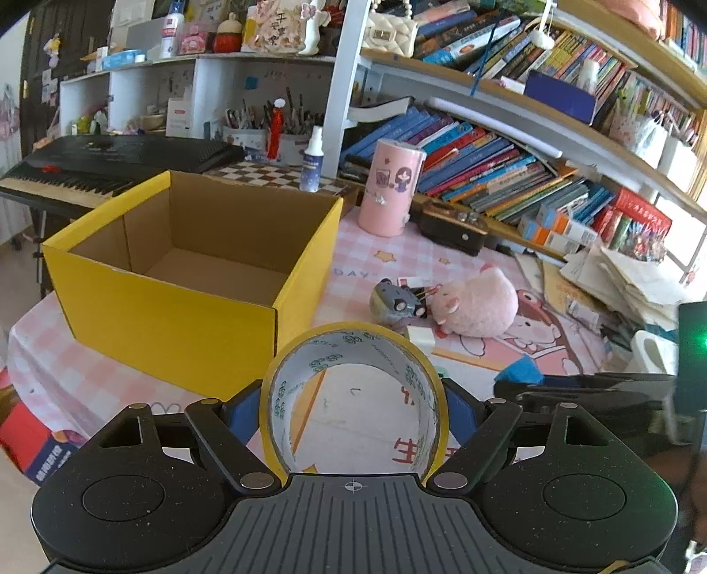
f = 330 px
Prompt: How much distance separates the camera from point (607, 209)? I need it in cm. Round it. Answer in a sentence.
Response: From the look of it, point (607, 209) is 59 centimeters from the camera.

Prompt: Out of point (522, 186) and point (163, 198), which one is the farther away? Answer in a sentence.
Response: Comparing point (163, 198) and point (522, 186), the more distant object is point (522, 186).

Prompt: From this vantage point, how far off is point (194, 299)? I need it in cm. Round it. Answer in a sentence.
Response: The depth of point (194, 299) is 19 centimeters.

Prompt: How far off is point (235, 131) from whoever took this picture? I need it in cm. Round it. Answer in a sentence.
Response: The photo places point (235, 131) at a depth of 76 centimeters.

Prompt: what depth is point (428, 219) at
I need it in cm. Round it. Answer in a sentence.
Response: From where the picture was taken, point (428, 219) is about 58 centimeters away.

